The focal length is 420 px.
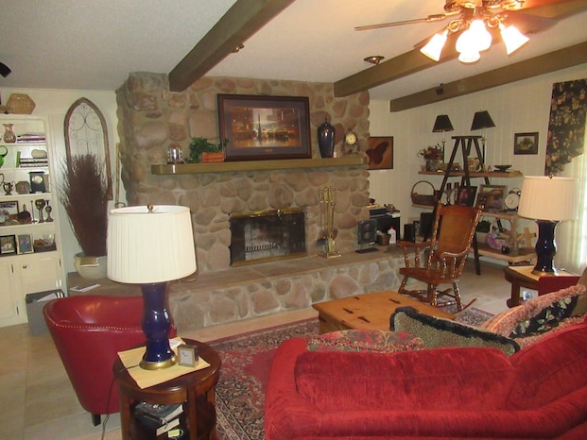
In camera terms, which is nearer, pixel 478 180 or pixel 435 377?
pixel 435 377

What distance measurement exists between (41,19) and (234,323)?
2721 mm

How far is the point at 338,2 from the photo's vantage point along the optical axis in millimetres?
2336

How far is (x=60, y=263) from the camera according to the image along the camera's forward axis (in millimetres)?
4031

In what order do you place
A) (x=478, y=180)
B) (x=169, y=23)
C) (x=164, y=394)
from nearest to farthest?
(x=164, y=394) < (x=169, y=23) < (x=478, y=180)

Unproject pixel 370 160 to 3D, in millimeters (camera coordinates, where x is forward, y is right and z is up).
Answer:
(6040, 1104, 867)

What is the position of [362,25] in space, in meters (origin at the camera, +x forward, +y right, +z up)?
(2.72, 0.45, 1.27)

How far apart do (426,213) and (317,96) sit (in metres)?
2.58

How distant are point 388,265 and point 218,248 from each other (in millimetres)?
1885

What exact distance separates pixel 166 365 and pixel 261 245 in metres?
2.66

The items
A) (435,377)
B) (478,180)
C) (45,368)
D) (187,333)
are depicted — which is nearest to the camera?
(435,377)

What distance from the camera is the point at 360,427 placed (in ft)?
3.73

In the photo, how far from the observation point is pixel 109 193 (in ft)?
13.9

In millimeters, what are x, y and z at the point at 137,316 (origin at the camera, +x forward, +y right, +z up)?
(2616, -979, -608)

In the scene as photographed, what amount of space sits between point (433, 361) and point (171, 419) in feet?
4.19

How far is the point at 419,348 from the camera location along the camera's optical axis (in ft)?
4.75

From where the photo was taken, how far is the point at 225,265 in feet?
14.0

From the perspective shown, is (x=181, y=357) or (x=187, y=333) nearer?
(x=181, y=357)

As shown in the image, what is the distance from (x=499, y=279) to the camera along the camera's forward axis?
487cm

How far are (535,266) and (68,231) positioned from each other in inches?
169

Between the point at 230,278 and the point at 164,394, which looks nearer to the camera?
the point at 164,394

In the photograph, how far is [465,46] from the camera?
7.34 ft

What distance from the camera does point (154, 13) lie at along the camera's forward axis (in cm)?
234
